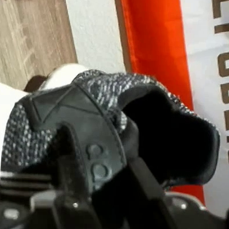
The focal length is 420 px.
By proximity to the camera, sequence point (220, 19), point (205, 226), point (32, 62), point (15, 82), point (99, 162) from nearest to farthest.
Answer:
1. point (205, 226)
2. point (99, 162)
3. point (15, 82)
4. point (32, 62)
5. point (220, 19)

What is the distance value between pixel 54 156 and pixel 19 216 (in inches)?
2.02

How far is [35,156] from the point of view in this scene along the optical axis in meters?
0.165

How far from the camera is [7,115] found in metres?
0.174

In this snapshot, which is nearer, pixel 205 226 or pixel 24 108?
pixel 205 226

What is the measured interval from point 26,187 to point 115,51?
0.809m

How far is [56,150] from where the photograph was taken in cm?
16.4

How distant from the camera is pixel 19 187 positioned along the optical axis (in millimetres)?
163

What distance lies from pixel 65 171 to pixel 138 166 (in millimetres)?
27

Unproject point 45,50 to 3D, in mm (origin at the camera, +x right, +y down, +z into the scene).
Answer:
(-68, -64, 419)

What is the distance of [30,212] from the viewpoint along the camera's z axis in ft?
0.405

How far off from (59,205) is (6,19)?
0.228m

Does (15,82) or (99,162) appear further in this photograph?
(15,82)

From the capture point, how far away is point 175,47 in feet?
2.910

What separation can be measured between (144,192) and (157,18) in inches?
30.24

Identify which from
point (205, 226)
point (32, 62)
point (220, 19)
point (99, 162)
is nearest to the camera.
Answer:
point (205, 226)

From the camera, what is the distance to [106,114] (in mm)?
172

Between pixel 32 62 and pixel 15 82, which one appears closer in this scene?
pixel 15 82

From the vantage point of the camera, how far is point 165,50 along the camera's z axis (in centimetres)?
89.8

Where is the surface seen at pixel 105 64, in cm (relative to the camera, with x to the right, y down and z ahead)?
(-2.3, -11.1, 96.7)

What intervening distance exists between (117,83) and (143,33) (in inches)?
28.93

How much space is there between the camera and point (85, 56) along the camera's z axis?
963mm

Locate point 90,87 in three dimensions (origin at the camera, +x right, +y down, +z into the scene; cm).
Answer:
(-1.1, -1.2, 18.3)
